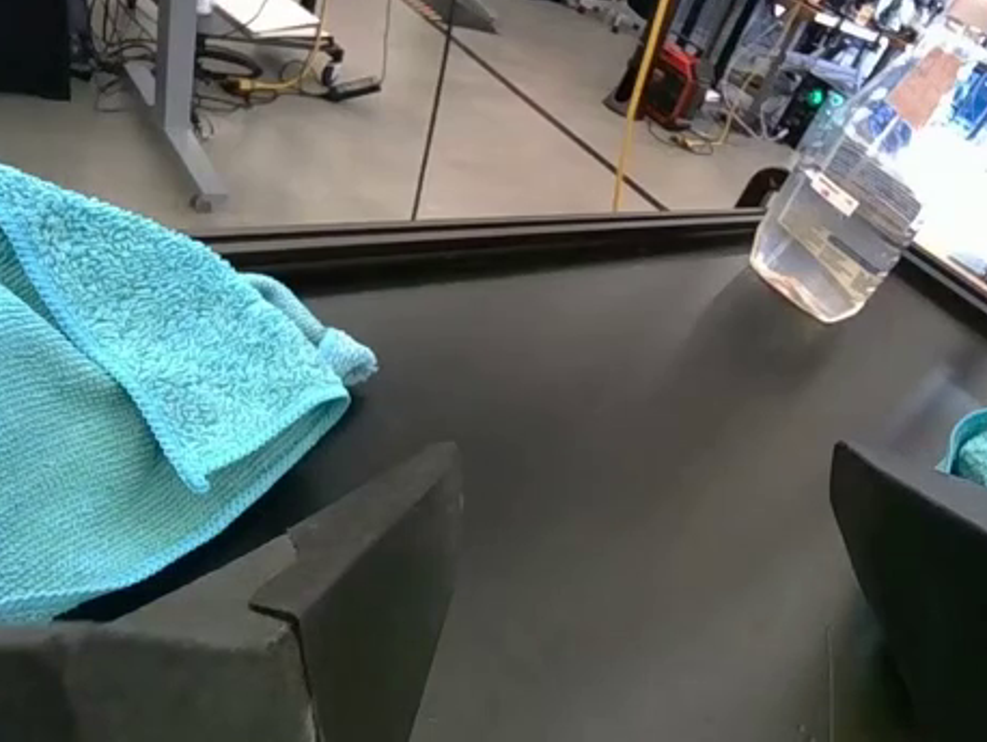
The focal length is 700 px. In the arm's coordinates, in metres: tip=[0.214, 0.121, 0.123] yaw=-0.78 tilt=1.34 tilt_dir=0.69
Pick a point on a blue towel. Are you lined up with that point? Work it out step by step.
Blue towel: pixel (117, 378)
Where the gripper would land if it went straight down: below the image
Offset right in the image ≈ -0.118 m
Offset up in the image ≈ 0.082 m
Image right, in the arm's axes = (cos(yaw), sin(yaw)) = (cos(-0.78), sin(-0.78)) = (0.711, -0.703)
Image up, in the arm's axes = (-sin(yaw), cos(yaw)) = (0.703, 0.711)
Move = offset right × image right + offset up × image up = -0.118 × (0.711, -0.703) + 0.082 × (0.703, 0.711) = (-0.026, 0.141) m
Target = tip + move = (0.214, 0.121) + (-0.026, 0.141) = (0.188, 0.262) m
Distance to move = √((-0.026)² + 0.141²) = 0.143 m
Lined up (within 0.02 m)? 0.143 ≥ 0.02, so no
